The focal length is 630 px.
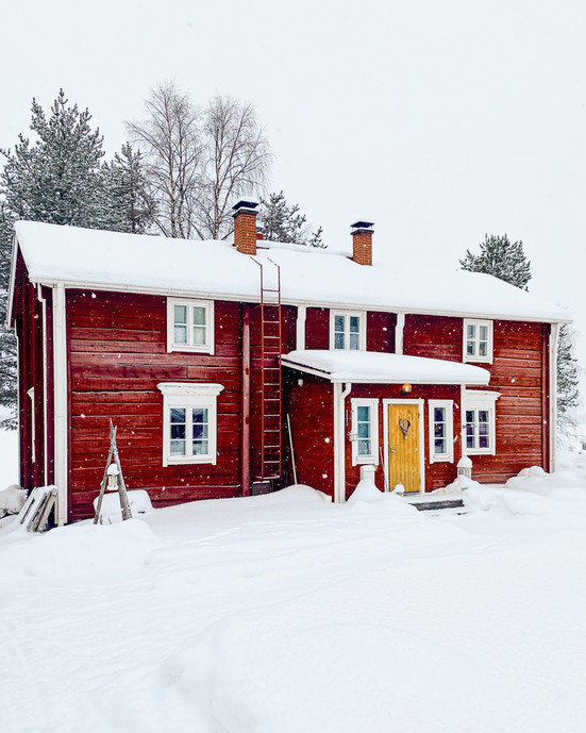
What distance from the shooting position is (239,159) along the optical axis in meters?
25.0

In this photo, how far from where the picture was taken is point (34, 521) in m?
10.8

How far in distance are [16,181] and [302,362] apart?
1509cm

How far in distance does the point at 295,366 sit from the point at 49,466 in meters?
5.28

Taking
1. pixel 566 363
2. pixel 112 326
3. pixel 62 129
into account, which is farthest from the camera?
pixel 566 363

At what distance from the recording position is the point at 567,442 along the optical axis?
30.9 meters

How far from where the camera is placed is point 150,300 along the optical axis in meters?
12.7

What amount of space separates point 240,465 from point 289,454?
4.02 ft

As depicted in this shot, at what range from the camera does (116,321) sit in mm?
12346

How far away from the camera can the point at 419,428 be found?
1377 centimetres

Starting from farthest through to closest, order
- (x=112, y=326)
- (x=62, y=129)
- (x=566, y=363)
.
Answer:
(x=566, y=363)
(x=62, y=129)
(x=112, y=326)

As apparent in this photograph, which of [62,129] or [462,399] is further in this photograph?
[62,129]

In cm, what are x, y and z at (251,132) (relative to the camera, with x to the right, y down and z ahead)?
(-165, -927, 2491)

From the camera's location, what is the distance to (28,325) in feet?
49.3

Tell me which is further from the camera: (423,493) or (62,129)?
(62,129)

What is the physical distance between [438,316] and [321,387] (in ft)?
14.4

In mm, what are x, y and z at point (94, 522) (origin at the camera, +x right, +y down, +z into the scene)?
(-3242, 2548, 10099)

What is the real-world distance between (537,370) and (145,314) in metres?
10.4

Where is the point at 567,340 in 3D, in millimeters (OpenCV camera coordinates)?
(12617, -1170, 29019)

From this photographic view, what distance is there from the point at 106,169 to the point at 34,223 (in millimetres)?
12076

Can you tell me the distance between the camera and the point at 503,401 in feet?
52.9

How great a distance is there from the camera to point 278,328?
14.0 metres

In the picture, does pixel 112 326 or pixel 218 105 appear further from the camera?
pixel 218 105
